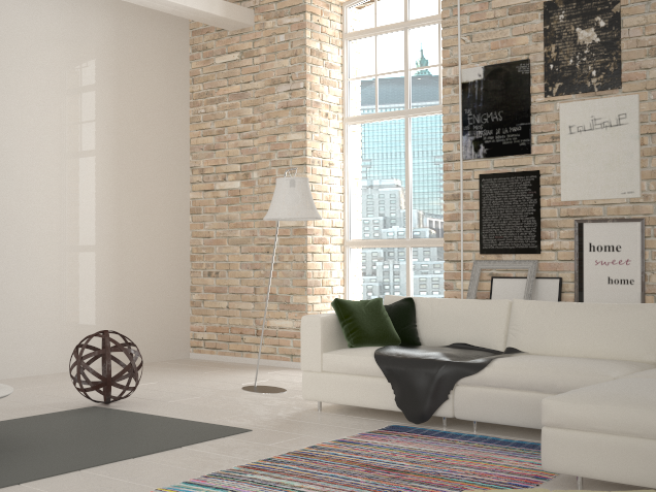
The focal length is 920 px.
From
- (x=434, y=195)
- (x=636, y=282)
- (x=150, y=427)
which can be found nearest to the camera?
(x=150, y=427)

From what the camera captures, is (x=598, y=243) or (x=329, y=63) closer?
(x=598, y=243)

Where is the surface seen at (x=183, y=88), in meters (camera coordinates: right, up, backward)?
(-1.57, 1.73, -9.92)

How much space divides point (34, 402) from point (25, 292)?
1.77 metres

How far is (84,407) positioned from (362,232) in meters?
4.03

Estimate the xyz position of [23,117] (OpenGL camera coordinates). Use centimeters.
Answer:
(-277, 119, -810)

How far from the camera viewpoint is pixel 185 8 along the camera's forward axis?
8.75 m

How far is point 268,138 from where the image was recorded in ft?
30.8

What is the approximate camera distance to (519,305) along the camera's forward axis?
259 inches

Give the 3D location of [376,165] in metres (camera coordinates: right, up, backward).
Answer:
(0.48, 0.81, -9.51)

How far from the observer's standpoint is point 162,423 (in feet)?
19.2

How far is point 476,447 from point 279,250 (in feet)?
14.0

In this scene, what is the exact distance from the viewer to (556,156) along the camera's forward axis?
25.6ft

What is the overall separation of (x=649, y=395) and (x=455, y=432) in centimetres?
160

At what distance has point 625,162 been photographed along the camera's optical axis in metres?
7.48

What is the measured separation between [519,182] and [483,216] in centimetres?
41

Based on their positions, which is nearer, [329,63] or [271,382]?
[271,382]

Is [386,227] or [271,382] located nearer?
[271,382]

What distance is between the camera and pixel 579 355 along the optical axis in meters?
6.26

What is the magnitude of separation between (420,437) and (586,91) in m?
3.43

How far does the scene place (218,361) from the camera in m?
9.64

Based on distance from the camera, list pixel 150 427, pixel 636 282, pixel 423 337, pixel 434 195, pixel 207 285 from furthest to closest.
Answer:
pixel 207 285 > pixel 434 195 > pixel 636 282 > pixel 423 337 > pixel 150 427

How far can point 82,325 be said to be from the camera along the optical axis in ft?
28.4
